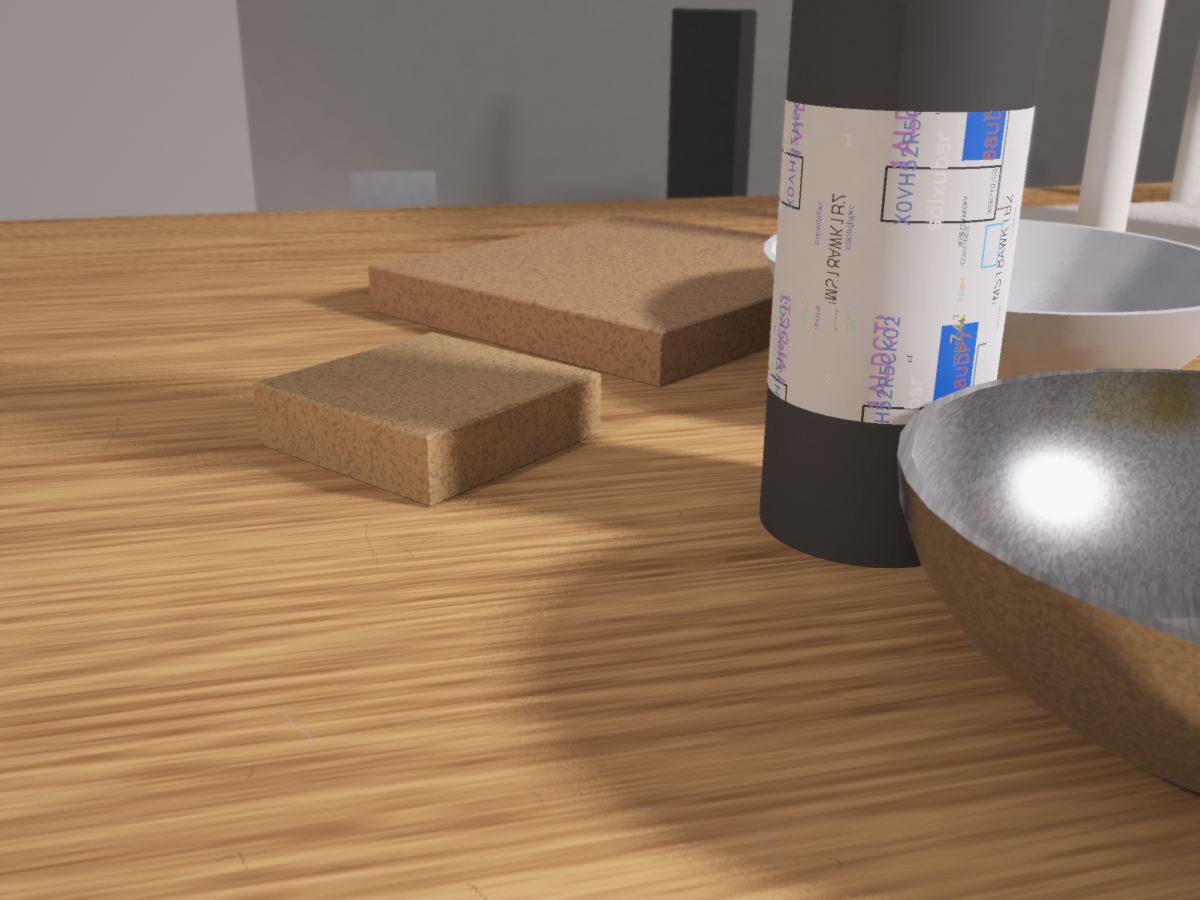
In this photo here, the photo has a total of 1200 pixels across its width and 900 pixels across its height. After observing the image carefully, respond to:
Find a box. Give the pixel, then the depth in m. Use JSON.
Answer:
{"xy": [428, 414], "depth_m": 0.346}

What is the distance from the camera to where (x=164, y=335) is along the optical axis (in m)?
0.505

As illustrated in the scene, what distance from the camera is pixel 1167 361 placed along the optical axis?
1.239ft

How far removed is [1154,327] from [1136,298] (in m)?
0.119

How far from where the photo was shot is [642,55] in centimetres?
409.9

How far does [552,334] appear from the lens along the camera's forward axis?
18.59 inches

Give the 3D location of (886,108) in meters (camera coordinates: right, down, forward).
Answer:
(0.065, -0.078, 0.264)

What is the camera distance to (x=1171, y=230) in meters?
0.736

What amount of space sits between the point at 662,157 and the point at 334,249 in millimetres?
3637

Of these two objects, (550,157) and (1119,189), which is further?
(550,157)

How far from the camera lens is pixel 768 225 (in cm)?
77.1

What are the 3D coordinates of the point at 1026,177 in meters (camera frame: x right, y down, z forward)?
(1.293, -0.826, 3.509)

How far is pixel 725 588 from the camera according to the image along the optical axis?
0.292 m

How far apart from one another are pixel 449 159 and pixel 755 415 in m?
4.512

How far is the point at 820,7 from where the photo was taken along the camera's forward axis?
0.268 metres

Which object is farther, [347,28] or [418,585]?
[347,28]

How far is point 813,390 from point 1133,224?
0.562 metres

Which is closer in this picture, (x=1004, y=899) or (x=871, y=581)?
(x=1004, y=899)
